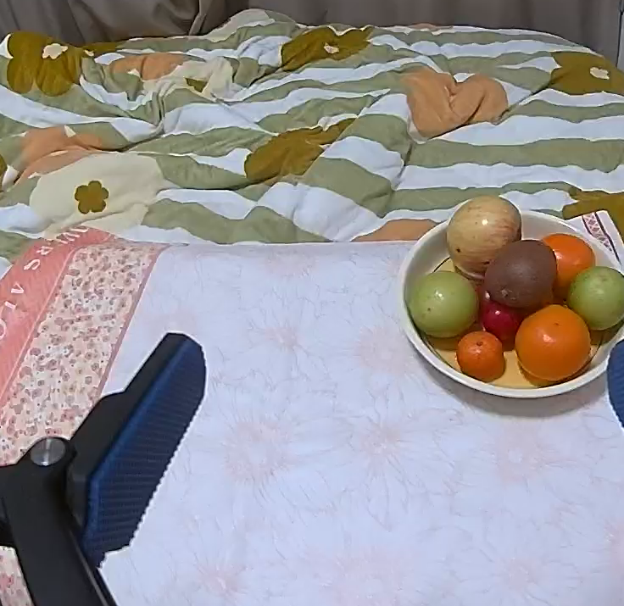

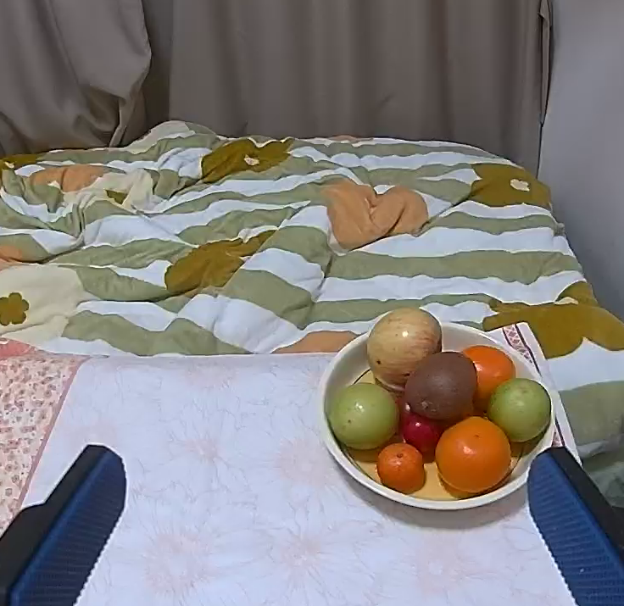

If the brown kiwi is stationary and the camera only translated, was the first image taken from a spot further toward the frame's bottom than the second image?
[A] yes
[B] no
[A]
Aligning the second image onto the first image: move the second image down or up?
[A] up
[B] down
[A]
